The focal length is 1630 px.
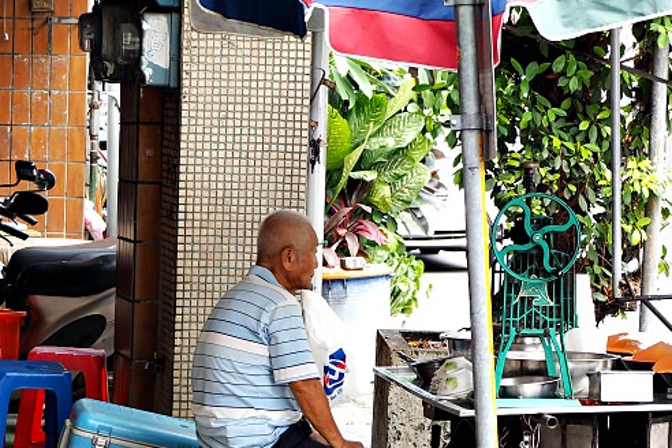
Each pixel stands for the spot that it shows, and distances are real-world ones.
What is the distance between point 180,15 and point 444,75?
6.21 ft

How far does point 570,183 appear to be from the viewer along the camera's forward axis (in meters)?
8.16

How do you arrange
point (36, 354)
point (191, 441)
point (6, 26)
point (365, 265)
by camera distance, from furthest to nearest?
point (6, 26)
point (365, 265)
point (36, 354)
point (191, 441)

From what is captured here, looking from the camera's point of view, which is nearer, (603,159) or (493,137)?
(493,137)

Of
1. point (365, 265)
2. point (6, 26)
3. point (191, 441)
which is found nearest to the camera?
point (191, 441)

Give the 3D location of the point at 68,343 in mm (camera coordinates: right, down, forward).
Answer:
(-1452, 651, 8894)

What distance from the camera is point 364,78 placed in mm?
10984

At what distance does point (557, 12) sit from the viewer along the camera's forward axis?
15.7ft

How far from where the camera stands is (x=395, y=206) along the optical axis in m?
11.3

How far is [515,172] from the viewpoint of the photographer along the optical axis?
8197 millimetres

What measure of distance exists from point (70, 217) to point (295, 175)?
728 cm

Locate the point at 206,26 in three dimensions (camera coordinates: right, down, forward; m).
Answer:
(-0.51, -0.78, 6.47)

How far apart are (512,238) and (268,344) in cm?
245

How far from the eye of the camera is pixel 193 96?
23.7 feet

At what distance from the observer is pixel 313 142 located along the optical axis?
24.6 ft

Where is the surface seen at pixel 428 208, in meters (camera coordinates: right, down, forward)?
(0.92, -0.16, 16.11)

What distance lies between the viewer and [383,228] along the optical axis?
1115 cm

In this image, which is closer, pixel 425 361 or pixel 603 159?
pixel 425 361

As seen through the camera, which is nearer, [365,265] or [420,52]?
[420,52]

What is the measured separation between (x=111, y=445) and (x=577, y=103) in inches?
122

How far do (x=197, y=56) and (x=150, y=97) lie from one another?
1.91ft

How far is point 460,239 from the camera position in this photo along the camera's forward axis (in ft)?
54.1

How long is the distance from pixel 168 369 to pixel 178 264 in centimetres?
52
